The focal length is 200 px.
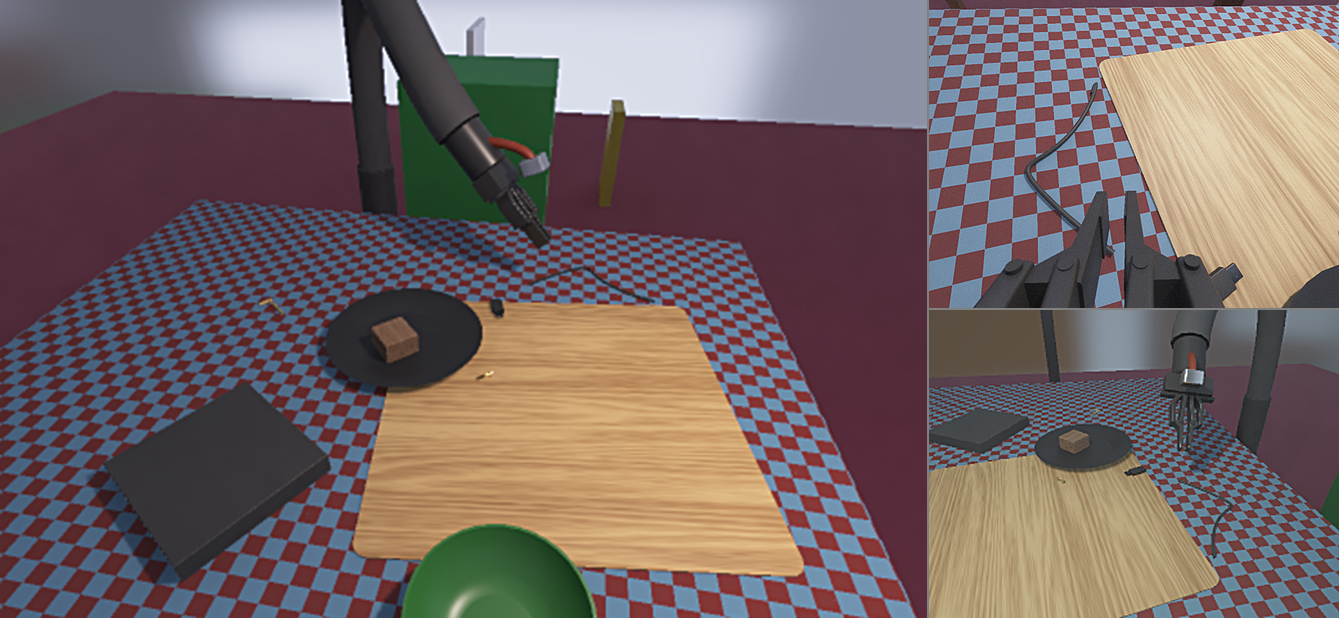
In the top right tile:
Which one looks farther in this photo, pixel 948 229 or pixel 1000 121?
pixel 1000 121

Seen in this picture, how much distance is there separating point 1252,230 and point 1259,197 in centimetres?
3.8

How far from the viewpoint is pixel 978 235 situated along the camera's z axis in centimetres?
17.3

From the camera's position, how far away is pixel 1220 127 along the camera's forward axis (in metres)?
0.254

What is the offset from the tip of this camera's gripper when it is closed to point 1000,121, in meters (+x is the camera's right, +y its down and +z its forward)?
(-0.143, -0.069, 0.117)

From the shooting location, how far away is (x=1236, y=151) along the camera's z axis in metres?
0.240

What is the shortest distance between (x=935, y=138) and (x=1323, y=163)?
1.471 ft

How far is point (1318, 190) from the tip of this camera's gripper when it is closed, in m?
0.251

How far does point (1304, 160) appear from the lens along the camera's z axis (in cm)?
24.5

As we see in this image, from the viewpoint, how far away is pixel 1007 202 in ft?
0.616

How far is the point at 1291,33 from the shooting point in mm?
378

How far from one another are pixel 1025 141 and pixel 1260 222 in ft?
0.869

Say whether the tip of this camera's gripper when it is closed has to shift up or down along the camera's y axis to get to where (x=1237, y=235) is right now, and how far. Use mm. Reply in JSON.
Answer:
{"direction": "down", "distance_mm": 49}

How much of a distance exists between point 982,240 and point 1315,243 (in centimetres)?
31.6

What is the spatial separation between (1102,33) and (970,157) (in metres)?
0.260

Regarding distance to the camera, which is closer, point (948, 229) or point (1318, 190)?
point (948, 229)

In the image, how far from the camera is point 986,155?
20.7 centimetres

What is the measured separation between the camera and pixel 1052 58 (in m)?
0.282

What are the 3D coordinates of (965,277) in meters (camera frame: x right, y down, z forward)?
(-0.135, 0.099, 0.159)

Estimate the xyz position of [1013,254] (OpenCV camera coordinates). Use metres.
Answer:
(-0.103, 0.086, 0.169)

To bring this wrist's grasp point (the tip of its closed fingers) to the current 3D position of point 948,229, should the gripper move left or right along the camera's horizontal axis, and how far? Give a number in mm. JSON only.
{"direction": "left", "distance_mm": 153}

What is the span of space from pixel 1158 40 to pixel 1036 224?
1.053 feet

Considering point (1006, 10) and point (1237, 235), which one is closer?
point (1237, 235)

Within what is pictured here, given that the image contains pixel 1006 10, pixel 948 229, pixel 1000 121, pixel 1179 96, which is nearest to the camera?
pixel 948 229

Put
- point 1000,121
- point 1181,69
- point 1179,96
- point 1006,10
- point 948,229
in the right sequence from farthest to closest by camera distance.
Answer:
point 1006,10 → point 1181,69 → point 1179,96 → point 1000,121 → point 948,229

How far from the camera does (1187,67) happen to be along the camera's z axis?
0.301m

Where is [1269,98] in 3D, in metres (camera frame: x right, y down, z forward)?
(0.199, -0.081, 0.289)
